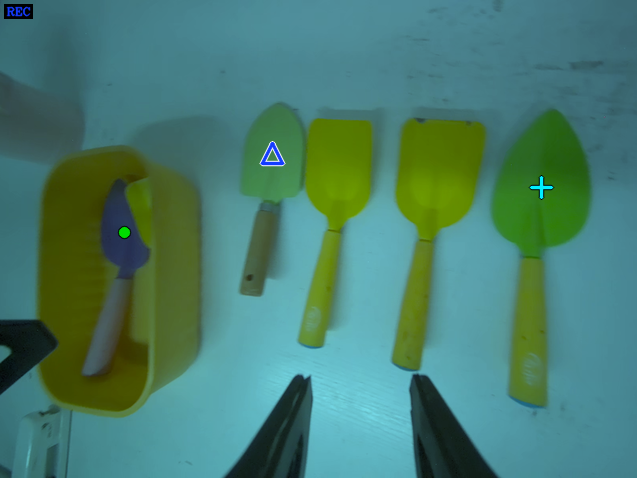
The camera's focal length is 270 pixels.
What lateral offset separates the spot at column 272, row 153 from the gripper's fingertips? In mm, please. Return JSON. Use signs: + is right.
{"right_mm": -88}
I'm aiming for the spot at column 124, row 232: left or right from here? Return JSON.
{"answer": "left"}
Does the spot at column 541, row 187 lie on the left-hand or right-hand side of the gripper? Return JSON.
{"answer": "right"}
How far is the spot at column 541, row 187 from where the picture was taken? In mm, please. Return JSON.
{"answer_mm": 224}
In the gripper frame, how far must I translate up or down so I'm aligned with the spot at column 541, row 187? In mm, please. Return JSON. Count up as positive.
{"up_mm": 23}
